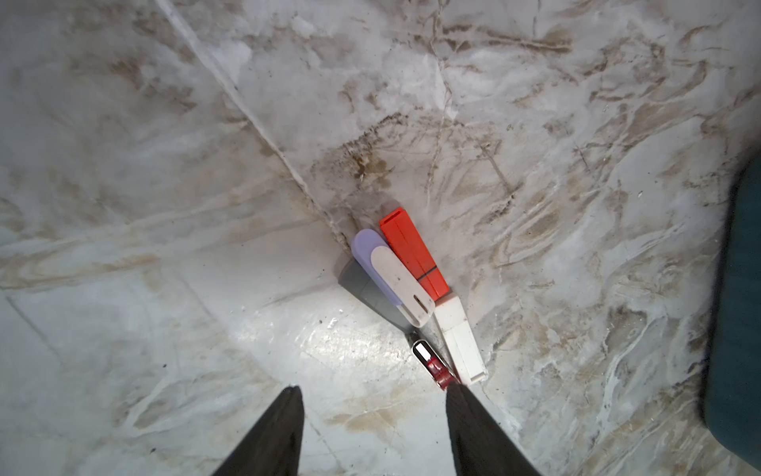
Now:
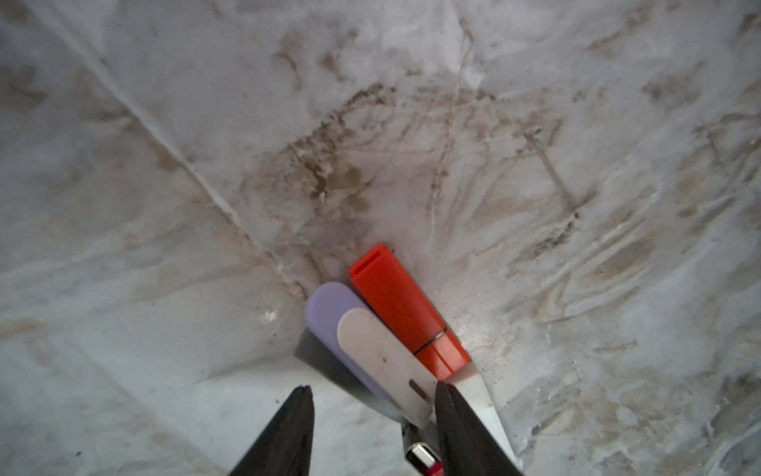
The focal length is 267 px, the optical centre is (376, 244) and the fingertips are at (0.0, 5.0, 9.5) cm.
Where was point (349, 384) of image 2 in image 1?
[373, 304]
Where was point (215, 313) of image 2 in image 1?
[284, 253]
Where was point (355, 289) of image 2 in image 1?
[382, 234]
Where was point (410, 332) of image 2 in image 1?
[414, 265]
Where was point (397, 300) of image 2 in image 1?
[407, 244]
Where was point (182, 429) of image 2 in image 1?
[248, 344]
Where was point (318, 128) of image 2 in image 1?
[362, 135]
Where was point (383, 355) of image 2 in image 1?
[398, 276]
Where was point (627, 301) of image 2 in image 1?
[546, 253]
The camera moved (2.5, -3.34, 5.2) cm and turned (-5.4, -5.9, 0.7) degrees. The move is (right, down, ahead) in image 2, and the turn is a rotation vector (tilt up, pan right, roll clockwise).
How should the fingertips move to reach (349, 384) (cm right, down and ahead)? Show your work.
In image 1: (373, 304)
Lens distortion: small
Without the rotation = (373, 304) rotated by (5.4, 5.9, -0.7) degrees = (401, 278)
Shift in y = 278 − 384 = -106 px
Pixels from centre = 278 − 244 = 34 px
Depth = (focal length × move down − pixels from centre × move ahead) ÷ shift = (267 × (-3.34) − 34 × 5.2) ÷ (-106) = (-891.78 − 176.8) ÷ (-106) = -1068.58 ÷ (-106) = 10.1 cm
Right of the camera ≈ -1.0 cm
Down from the camera ≈ 4.9 cm
Offset = (right, down, depth) − fingertips = (-1.0, 4.9, 10.1) − (0.0, 5.0, 9.5) = (-1.0, -0.1, 0.6) cm
Would closing now pinch that exact spot? maybe
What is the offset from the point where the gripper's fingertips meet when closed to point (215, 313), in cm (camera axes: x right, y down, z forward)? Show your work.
In image 1: (284, 253)
Lens distortion: small
Without the rotation = (284, 253) rotated by (5.4, 5.9, -0.7) degrees = (314, 229)
Shift in x = 314 − 215 = 99 px
Pixels from centre = 314 − 376 = -62 px
Depth = (focal length × move right − pixels from centre × move ahead) ÷ shift = (267 × 2.5 − (-62) × 5.2) ÷ 99 = (667.5 − (-322.4)) ÷ 99 = 989.9 ÷ 99 = 10.0 cm
Right of the camera ≈ -6.0 cm
Down from the camera ≈ 2.4 cm
Offset = (right, down, depth) − fingertips = (-6.0, 2.4, 10.0) − (0.0, 5.0, 9.5) = (-6.0, -2.6, 0.5) cm
Would closing now pinch that exact spot? no
